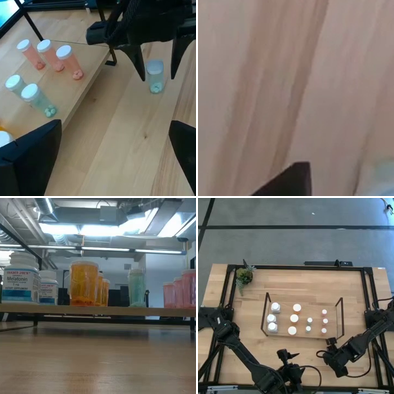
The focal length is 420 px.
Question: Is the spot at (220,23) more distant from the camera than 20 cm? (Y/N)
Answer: N

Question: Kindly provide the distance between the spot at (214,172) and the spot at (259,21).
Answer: 5.6 cm

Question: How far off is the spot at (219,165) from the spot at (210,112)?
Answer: 1.9 cm

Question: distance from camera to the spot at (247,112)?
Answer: 15.3 cm

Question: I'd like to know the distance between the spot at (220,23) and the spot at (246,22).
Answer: 0.9 cm

